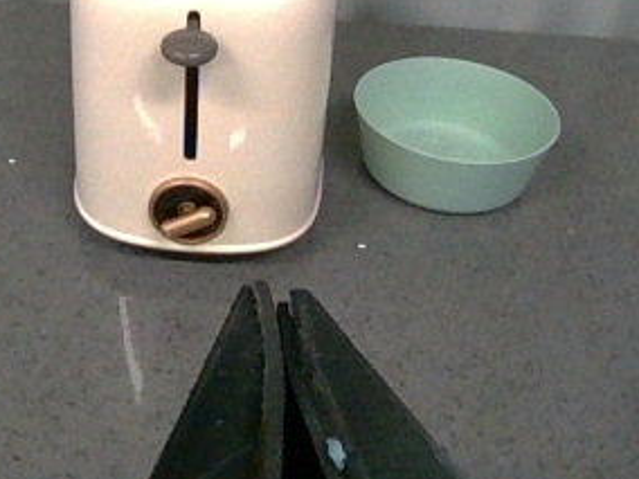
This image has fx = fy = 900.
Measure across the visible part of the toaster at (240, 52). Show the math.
Physical span ~ 12.1 cm
Edges: (73, 52), (331, 52)
Apparent span = 331 - 73 = 258 px
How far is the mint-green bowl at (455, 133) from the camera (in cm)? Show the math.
Physical span ~ 11.4 cm
Edges: (361, 136), (556, 136)
Apparent span = 556 - 361 = 195 px
Distance = focal length * physical span / apparent span = 900 * 11.4 / 195 = 52.6 cm
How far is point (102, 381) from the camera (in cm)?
40.6
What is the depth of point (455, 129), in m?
0.58
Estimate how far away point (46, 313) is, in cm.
44.2
